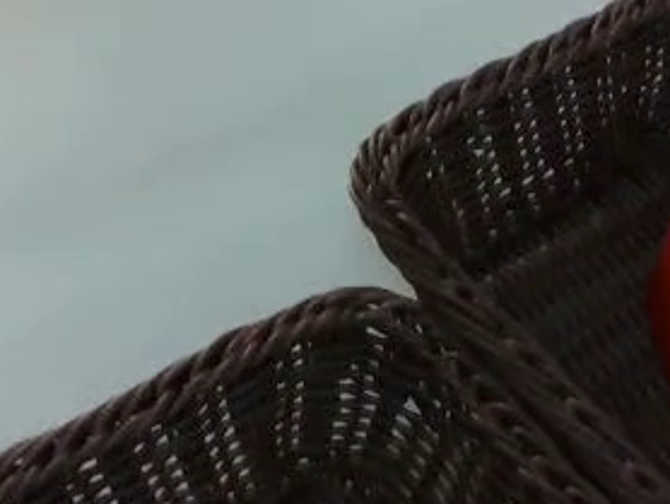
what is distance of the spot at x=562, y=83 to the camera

It's 0.535 m away.

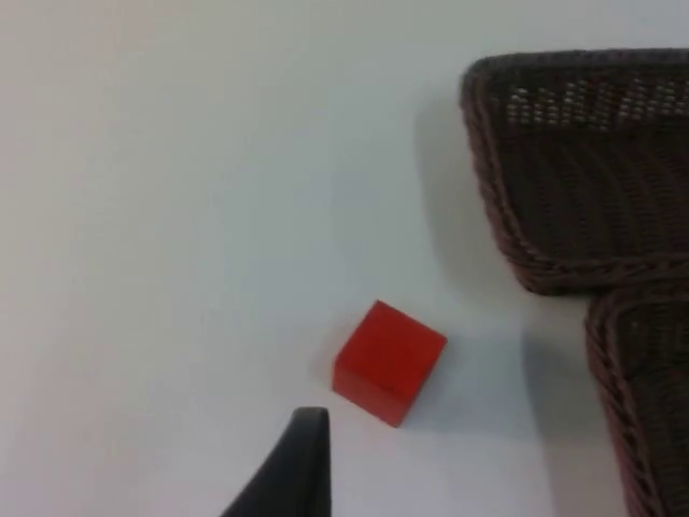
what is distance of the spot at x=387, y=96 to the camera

It's 0.549 m away.

